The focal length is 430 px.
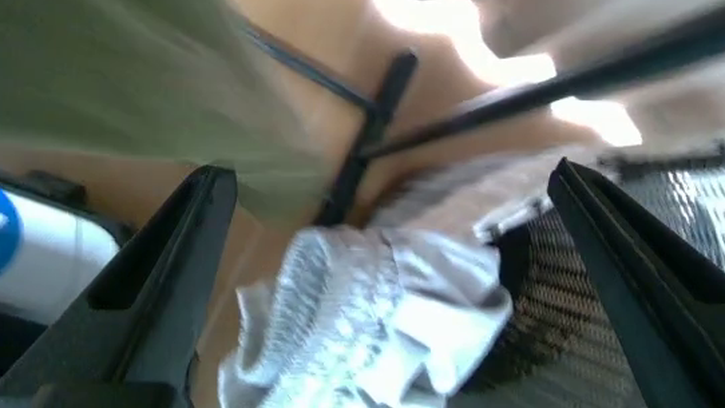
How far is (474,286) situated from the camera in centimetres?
24.5

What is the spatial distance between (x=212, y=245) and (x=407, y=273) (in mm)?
112

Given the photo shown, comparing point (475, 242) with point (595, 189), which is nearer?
point (595, 189)

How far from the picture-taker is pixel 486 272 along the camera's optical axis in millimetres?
260

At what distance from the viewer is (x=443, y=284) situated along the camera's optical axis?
0.750 feet

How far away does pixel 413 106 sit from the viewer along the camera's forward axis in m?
0.783

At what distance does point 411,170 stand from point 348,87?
18.4cm

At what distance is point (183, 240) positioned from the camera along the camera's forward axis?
11.8 cm

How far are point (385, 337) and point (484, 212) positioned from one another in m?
0.127

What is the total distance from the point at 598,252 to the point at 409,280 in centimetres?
10.7

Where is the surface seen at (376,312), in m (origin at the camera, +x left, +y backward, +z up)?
(-0.007, -0.212, -0.053)

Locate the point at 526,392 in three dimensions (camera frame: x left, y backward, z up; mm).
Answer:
(-232, -613, -266)

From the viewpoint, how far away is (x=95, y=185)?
0.584 metres

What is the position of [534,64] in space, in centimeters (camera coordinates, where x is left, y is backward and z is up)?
(-29.8, -73.9, 24.1)

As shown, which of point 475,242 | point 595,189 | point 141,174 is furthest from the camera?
point 141,174

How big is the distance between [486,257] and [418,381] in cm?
8.5

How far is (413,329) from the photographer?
219mm

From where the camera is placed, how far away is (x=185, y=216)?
12.5 cm

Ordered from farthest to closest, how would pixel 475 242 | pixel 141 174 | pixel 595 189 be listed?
pixel 141 174 > pixel 475 242 > pixel 595 189

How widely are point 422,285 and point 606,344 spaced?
52.4cm

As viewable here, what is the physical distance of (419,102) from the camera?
784mm
